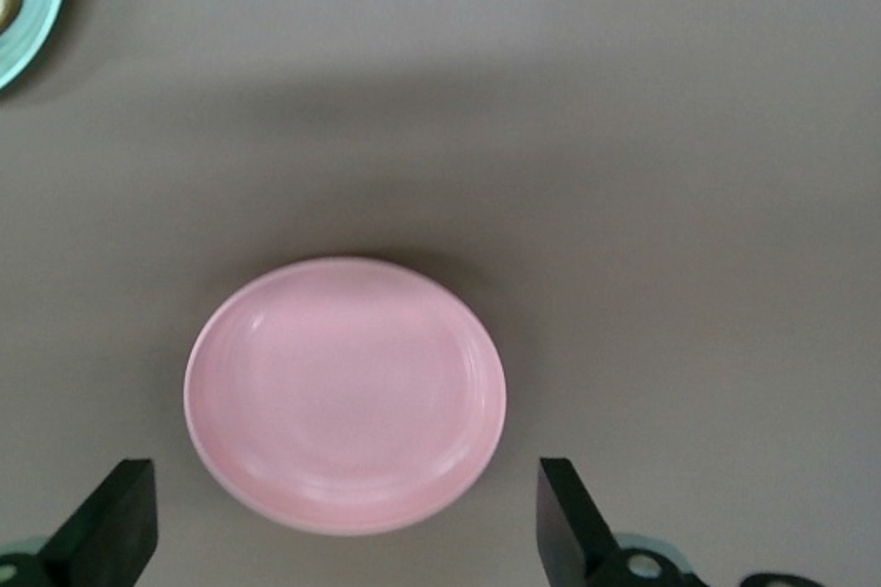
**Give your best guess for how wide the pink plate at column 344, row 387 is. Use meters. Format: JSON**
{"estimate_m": 0.198}

